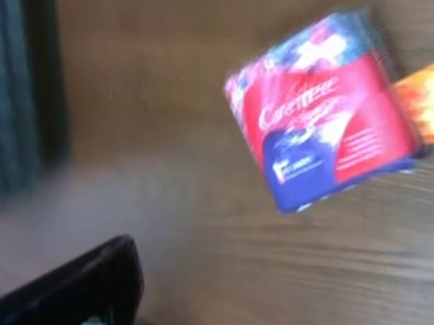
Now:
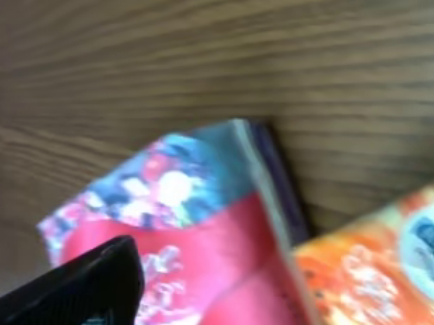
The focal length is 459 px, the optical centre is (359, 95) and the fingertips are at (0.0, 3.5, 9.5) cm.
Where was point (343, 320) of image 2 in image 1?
[425, 116]
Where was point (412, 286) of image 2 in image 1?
out of view
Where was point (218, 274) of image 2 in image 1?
[359, 91]
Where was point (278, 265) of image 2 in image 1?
[388, 89]
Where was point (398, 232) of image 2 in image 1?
out of view
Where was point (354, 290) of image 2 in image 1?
[432, 98]
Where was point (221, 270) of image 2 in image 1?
[360, 90]
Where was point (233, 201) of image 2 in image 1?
[362, 55]
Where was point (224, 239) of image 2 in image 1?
[360, 74]
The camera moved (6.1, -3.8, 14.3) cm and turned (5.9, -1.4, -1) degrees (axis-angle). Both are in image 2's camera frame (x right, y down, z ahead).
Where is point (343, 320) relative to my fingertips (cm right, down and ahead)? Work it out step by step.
In image 1: (425, 116)
Lens distortion: small
Without the rotation = (425, 116) rotated by (-5.9, 1.4, 1) degrees = (436, 165)
Disparity in y = 165 - 320 = -155 px
Pixels from centre = 165 - 95 = 70 px
Depth = (focal length * move down - pixels from centre * move ahead) / disparity = (459 * (-3.8) - 70 * 14.3) / (-155) = (-1744.2 - 1001) / (-155) = -2745.2 / (-155) = 17.7 cm
Right of the camera = (x - centre x) * depth / focal length = (343 - 359) * 17.7 / 459 = -0.6 cm
Down from the camera = (y - centre y) * depth / focal length = (320 - 95) * 17.7 / 459 = 8.7 cm
From the fingertips = (right, down, depth) - fingertips = (-0.6, 8.7, 17.7) - (0.0, 3.5, 9.5) = (-0.6, 5.2, 8.2) cm
Between the fingers? no
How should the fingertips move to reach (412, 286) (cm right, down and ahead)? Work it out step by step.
In image 1: out of view, so can't triangulate
Depth by eye: about 16.5 cm
Right of the camera = (x - centre x) * depth / focal length = (412 - 359) * 16.5 / 459 = 1.9 cm
Down from the camera = (y - centre y) * depth / focal length = (286 - 95) * 16.5 / 459 = 6.9 cm
From the fingertips = (right, down, depth) - fingertips = (1.9, 6.9, 16.5) - (0.0, 3.5, 9.5) = (1.9, 3.4, 7.0) cm
Between the fingers? no
